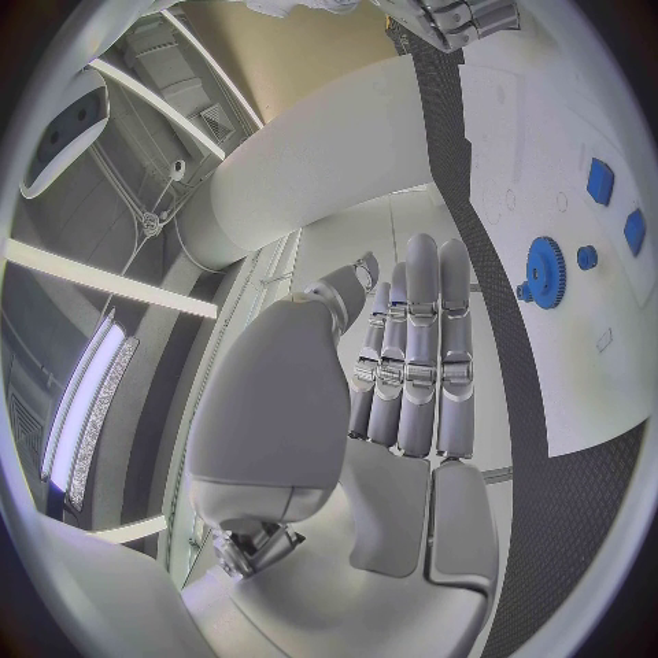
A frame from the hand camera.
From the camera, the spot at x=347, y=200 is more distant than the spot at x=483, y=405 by 35.2 cm.
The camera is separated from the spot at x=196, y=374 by 106.5 cm.
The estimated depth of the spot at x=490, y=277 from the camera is 27.4 cm.
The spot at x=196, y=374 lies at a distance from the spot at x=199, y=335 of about 32.9 cm.
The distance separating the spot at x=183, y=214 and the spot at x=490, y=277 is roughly 201.5 cm.
